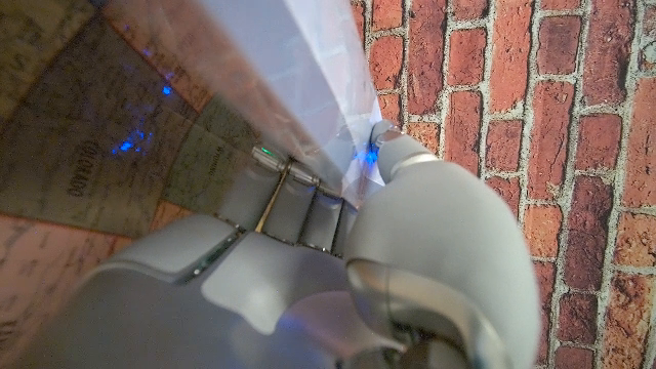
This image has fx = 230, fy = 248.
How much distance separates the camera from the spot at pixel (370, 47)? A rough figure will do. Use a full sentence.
Seen from the camera, the spot at pixel (370, 47) lies at a depth of 422 millimeters.
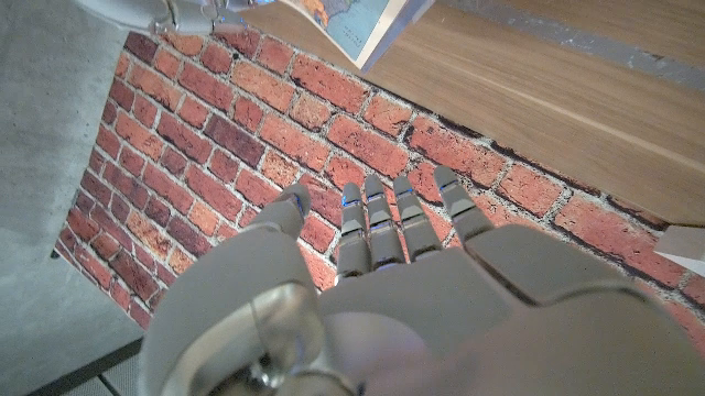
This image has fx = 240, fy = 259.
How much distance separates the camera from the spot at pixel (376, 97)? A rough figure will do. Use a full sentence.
Seen from the camera, the spot at pixel (376, 97) lies at a depth of 499 millimeters.
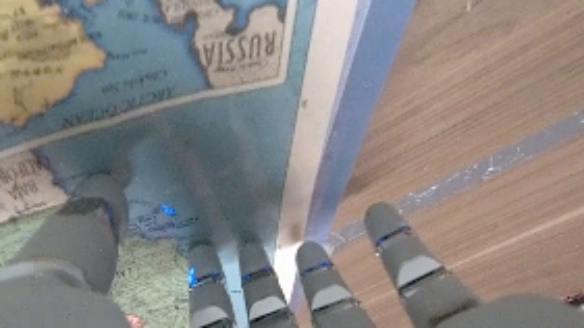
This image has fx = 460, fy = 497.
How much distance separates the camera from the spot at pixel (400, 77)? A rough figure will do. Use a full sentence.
Seen from the camera, the spot at pixel (400, 77) lies at a depth of 177 millimeters.
